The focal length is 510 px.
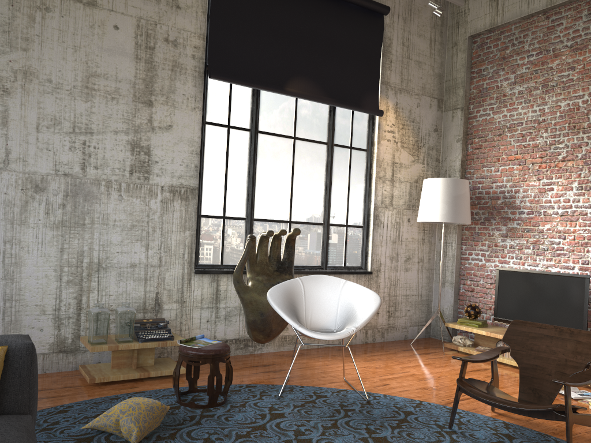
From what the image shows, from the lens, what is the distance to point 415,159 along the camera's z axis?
7.29 metres

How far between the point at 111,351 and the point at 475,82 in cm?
589

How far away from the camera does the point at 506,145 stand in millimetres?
6767

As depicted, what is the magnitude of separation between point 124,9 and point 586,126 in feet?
17.1

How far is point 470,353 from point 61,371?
15.7 ft

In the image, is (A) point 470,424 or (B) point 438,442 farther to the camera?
(A) point 470,424

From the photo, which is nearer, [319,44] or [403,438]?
[403,438]

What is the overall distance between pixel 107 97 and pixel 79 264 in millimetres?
1651

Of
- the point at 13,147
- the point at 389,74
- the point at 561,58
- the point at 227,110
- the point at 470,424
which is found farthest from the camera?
the point at 389,74

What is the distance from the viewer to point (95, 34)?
492 cm

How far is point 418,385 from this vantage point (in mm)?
5024

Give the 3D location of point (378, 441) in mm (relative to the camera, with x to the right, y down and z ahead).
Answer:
(584, 1426, 3581)

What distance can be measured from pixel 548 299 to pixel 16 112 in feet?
19.2

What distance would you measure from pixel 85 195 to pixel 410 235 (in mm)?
4365

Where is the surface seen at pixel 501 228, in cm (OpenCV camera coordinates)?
(273, -13, 679)

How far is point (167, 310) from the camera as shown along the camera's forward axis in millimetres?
5403

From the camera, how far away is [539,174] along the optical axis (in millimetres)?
6357

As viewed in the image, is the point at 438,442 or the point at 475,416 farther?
the point at 475,416

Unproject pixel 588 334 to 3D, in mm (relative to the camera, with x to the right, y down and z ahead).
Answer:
(2260, 748, 3947)

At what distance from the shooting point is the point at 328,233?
6623mm

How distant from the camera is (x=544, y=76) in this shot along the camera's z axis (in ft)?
20.9

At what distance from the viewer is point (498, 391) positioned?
398 centimetres

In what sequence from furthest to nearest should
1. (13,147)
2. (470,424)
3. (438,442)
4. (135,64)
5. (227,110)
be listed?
(227,110)
(135,64)
(13,147)
(470,424)
(438,442)
